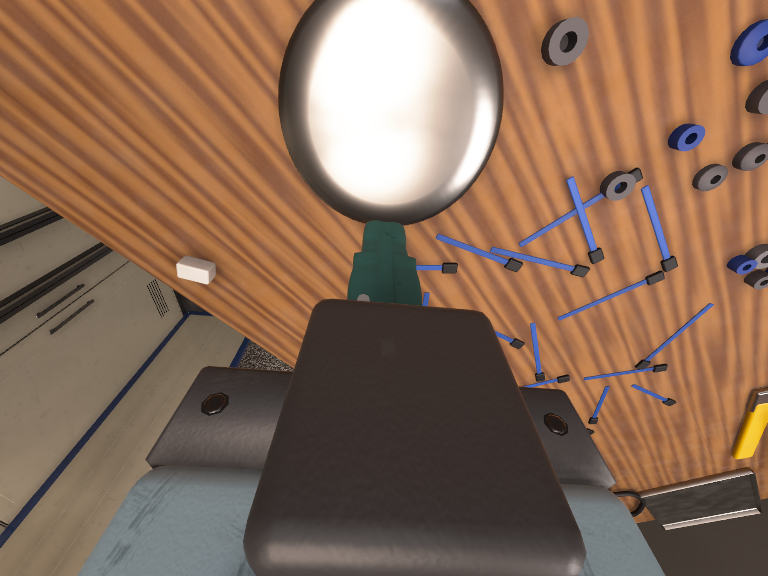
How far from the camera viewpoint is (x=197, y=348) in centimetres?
117.1

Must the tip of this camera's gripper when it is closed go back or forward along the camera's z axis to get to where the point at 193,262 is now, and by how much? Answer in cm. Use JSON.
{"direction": "forward", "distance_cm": 31.9}

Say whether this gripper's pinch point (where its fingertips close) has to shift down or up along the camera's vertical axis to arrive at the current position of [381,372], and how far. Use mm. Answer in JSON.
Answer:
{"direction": "down", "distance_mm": 41}

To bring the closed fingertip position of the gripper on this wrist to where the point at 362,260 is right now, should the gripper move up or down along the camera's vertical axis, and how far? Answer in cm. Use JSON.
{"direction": "down", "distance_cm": 1.8}

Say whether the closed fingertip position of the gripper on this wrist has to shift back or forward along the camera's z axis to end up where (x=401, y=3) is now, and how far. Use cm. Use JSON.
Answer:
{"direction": "forward", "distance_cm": 13.7}

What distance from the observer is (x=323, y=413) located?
0.111ft

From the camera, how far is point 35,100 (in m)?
0.367

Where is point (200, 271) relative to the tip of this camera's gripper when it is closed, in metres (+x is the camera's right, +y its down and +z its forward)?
(-0.298, 0.003, 0.313)

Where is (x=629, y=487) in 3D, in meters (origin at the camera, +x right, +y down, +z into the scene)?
(0.861, 0.700, 1.035)

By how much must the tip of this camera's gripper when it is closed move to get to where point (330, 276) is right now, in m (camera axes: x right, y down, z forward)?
(-0.094, 0.009, 0.354)

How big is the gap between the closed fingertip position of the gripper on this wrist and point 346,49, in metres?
0.284

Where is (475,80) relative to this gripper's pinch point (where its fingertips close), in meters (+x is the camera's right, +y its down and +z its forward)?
(0.106, -0.209, 0.174)

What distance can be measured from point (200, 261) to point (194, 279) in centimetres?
3.1

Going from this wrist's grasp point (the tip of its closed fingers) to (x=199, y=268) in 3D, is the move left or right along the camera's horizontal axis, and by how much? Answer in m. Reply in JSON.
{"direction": "left", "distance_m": 0.300}

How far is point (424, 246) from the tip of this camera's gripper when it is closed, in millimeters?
327

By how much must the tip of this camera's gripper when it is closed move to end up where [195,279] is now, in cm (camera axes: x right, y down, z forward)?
(-31.2, 1.6, 32.3)

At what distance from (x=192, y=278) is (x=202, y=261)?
0.032 m

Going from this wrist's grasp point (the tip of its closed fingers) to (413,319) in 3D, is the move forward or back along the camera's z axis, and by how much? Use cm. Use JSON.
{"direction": "back", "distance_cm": 11.8}

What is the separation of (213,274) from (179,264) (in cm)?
5.0

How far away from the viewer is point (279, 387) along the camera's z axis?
0.198ft
